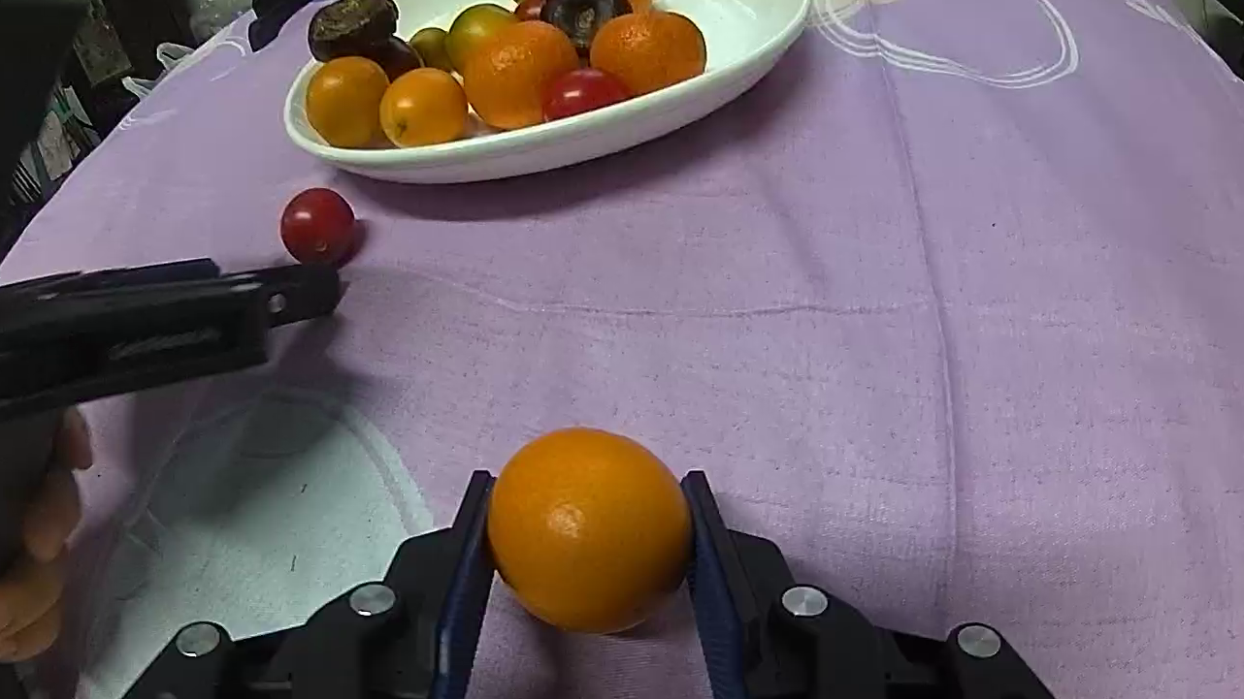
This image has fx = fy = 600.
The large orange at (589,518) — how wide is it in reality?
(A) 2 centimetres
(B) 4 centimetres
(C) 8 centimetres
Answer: B
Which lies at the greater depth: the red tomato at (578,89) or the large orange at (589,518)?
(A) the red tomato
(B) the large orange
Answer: A
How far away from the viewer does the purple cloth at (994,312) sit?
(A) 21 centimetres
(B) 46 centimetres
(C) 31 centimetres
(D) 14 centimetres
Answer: D
